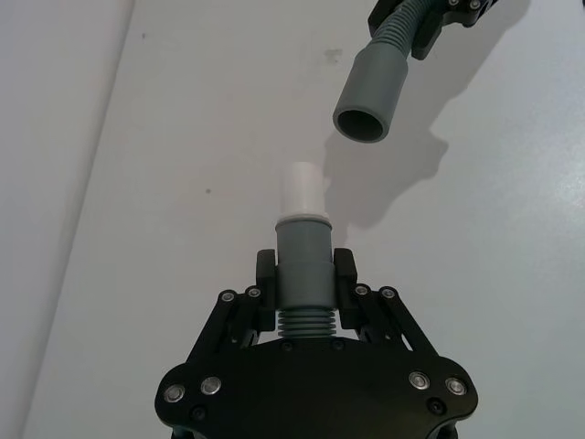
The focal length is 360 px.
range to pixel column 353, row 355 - 0.100m
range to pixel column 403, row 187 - 0.261m
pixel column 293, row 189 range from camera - 0.149m
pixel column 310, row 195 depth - 0.148m
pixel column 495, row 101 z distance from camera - 0.259m
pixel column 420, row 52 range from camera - 0.177m
